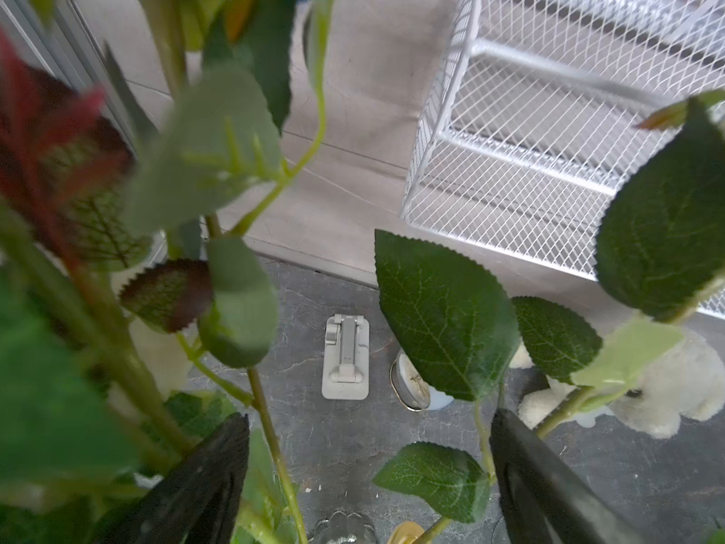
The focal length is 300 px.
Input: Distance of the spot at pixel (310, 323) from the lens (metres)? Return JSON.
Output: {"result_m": 0.473}
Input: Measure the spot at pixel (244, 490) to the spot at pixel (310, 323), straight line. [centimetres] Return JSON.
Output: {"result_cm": 35.6}
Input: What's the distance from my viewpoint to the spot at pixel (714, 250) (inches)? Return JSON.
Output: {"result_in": 2.9}
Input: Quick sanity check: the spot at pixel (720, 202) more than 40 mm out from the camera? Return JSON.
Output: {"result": true}
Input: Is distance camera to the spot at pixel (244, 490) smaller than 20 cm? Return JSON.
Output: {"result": true}
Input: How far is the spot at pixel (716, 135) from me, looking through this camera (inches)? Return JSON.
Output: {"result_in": 2.7}
